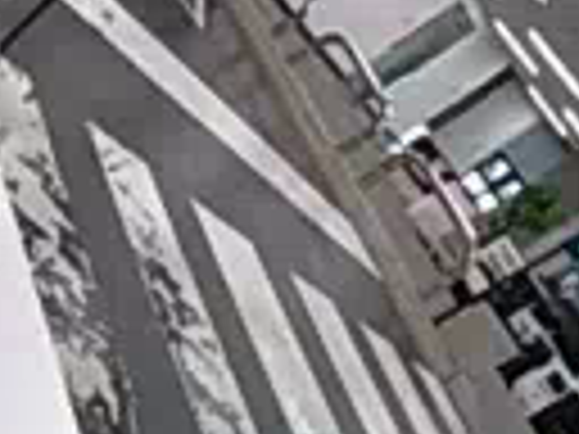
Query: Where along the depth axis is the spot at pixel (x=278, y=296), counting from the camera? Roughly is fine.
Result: Roughly 438 centimetres from the viewpoint.
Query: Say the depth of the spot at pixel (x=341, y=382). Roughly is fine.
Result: Depth: 444 centimetres.
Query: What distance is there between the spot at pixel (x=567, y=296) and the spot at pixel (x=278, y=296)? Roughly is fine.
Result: Just about 529 centimetres.
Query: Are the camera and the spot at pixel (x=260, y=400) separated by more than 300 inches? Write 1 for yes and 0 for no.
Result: 0
